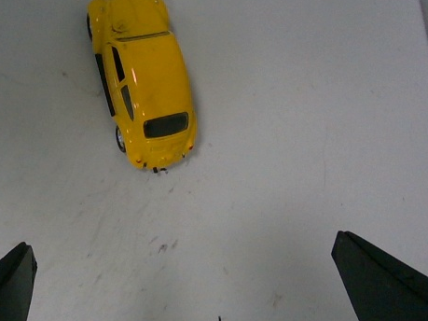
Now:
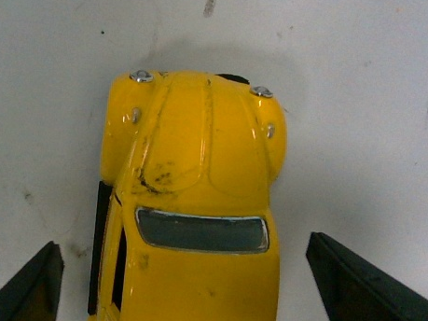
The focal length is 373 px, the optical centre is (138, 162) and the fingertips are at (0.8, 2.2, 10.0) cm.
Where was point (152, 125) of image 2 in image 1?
[109, 9]
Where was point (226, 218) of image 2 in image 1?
[152, 33]
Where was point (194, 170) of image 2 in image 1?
[132, 20]
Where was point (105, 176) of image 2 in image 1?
[97, 45]
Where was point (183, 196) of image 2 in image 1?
[131, 30]
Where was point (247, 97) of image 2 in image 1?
out of view
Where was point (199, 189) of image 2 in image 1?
[136, 26]
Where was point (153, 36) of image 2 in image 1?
out of view
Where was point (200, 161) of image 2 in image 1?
[133, 16]
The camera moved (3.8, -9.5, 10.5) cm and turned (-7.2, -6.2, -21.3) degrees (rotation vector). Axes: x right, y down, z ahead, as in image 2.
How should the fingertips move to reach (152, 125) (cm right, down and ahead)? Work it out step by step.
Match in image 1: (109, 9)
Lens distortion: small
Without the rotation = (109, 9) rotated by (7.2, 6.2, 21.3) degrees = (219, -42)
Disparity in y = -42 - 125 = -167 px
Pixels from centre = -42 - 162 = -204 px
Depth = (focal length * move down - pixels from centre * move ahead) / disparity = (373 * (-9.5) - (-204) * 10.5) / (-167) = (-3543.5 - (-2142)) / (-167) = -1401.5 / (-167) = 8.4 cm
Right of the camera = (x - centre x) * depth / focal length = (152 - 138) * 8.4 / 373 = 0.3 cm
Down from the camera = (y - centre y) * depth / focal length = (125 - 162) * 8.4 / 373 = -0.8 cm
From the fingertips = (right, down, depth) - fingertips = (0.3, -0.8, 8.4) - (0.8, 2.2, 10.0) = (-0.5, -3.0, -1.6) cm
Would closing now pinch that exact spot? no
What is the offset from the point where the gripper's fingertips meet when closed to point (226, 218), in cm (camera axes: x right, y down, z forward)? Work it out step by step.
Match in image 1: (152, 33)
Lens distortion: small
Without the rotation = (152, 33) rotated by (7.2, 6.2, 21.3) degrees = (252, -1)
Disparity in y = -1 - 218 = -219 px
Pixels from centre = -1 - 162 = -163 px
Depth = (focal length * move down - pixels from centre * move ahead) / disparity = (373 * (-9.5) - (-163) * 10.5) / (-219) = (-3543.5 - (-1711.5)) / (-219) = -1832 / (-219) = 8.4 cm
Right of the camera = (x - centre x) * depth / focal length = (226 - 138) * 8.4 / 373 = 2.0 cm
Down from the camera = (y - centre y) * depth / focal length = (218 - 162) * 8.4 / 373 = 1.3 cm
From the fingertips = (right, down, depth) - fingertips = (2.0, 1.3, 8.4) - (0.8, 2.2, 10.0) = (1.2, -0.9, -1.6) cm
Would closing now pinch that exact spot? maybe
